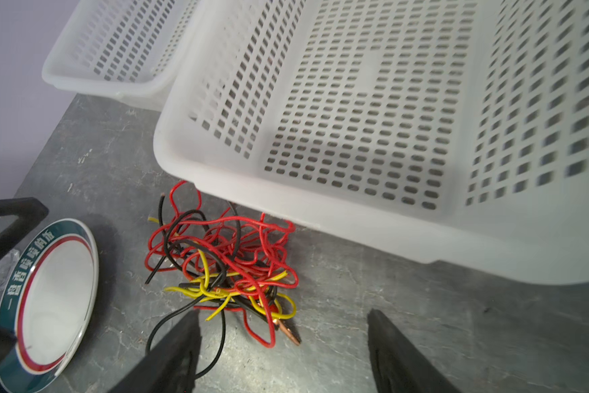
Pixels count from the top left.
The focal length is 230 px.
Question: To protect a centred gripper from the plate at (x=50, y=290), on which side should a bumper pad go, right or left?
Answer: Left

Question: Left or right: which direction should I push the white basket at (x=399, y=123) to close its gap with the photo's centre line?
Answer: Left

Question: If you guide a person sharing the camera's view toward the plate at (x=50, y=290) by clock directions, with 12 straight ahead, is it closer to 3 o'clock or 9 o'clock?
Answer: 9 o'clock

